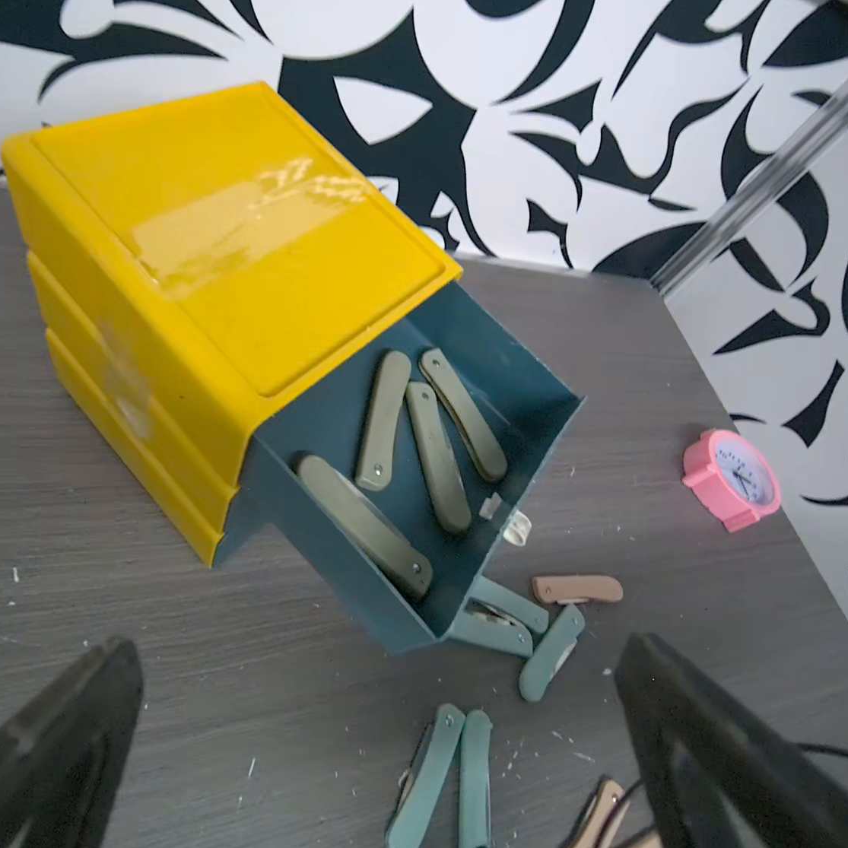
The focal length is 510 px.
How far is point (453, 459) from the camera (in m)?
0.333
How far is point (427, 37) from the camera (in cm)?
53.1
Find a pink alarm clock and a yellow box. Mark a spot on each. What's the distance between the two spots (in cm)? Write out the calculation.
Pink alarm clock: pixel (730, 478), depth ≈ 62.6 cm
Yellow box: pixel (223, 259), depth ≈ 27.3 cm
Offset in the image plane ≈ 54.8 cm
Depth offset = 62.6 - 27.3 = 35.3 cm
Total distance = √(offset in the image plane² + depth offset²) = √(54.8² + 35.3²) = 65.2 cm
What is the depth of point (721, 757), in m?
0.069
